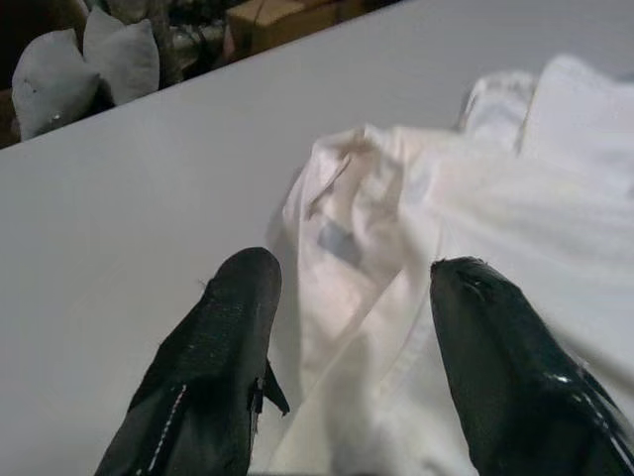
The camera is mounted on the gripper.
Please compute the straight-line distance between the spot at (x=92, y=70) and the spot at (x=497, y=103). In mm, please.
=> 925 millimeters
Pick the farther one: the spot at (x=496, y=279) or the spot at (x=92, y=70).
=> the spot at (x=92, y=70)
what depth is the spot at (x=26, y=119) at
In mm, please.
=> 867 millimeters
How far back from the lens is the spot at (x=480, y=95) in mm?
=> 320 millimeters
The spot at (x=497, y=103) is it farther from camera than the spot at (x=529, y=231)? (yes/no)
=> yes
